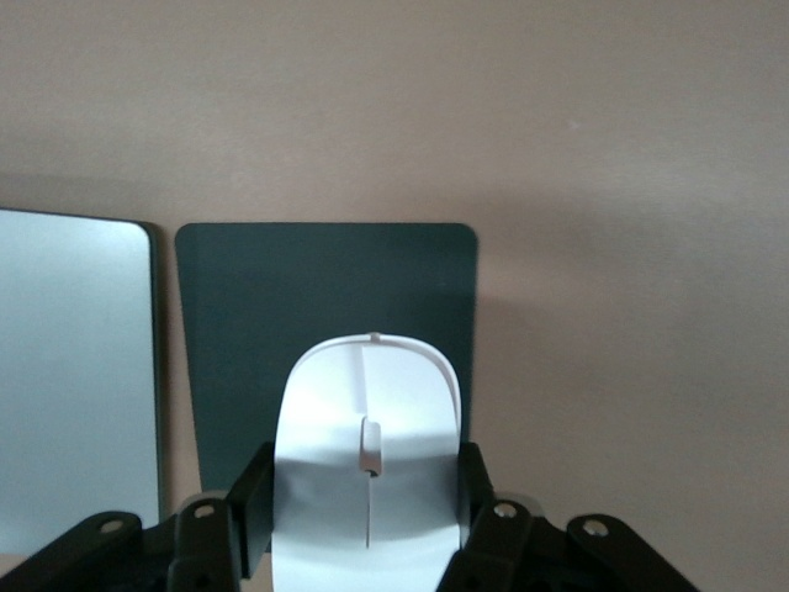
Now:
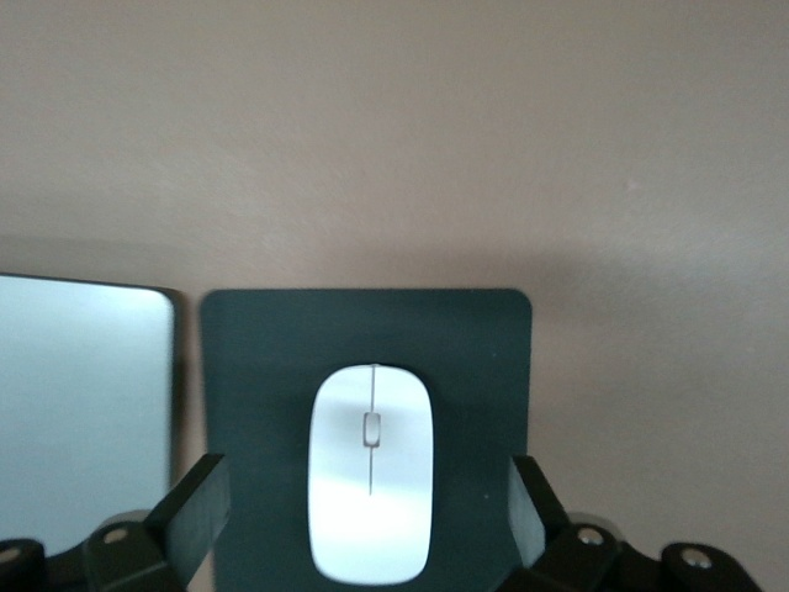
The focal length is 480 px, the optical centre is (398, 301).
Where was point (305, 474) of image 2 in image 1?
[276, 388]
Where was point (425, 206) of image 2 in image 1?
[379, 145]
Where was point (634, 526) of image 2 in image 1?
[567, 436]
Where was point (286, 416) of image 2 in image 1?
[257, 338]
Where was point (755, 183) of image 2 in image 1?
[690, 124]
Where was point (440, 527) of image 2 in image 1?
hidden
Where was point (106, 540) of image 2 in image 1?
on the gripper
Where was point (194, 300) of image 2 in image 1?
[169, 232]
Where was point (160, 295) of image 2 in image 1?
[139, 228]
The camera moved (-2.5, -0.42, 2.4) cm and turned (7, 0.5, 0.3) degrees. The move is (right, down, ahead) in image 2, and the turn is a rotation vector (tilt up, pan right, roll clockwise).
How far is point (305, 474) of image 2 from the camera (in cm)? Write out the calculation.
In image 1: (276, 388)
Lens distortion: small
Without the rotation = (276, 388) rotated by (-7, -0.5, -0.3) degrees = (268, 451)
Shift in x = 268 - 305 = -37 px
Pixels from centre = 268 - 398 = -130 px
Depth = (focal length * move right - pixels from centre * move ahead) / shift = (480 * (-2.5) - (-130) * 2.4) / (-37) = (-1200 - (-312)) / (-37) = -888 / (-37) = 24.0 cm
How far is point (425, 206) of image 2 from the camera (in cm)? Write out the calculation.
In image 1: (379, 145)
Lens distortion: small
Without the rotation = (379, 145) rotated by (-7, -0.5, -0.3) degrees = (375, 208)
Shift in x = 375 - 425 = -50 px
Pixels from centre = 375 - 398 = -23 px
Depth = (focal length * move right - pixels from centre * move ahead) / shift = (480 * (-2.5) - (-23) * 2.4) / (-50) = (-1200 - (-55.2)) / (-50) = -1144.8 / (-50) = 22.9 cm
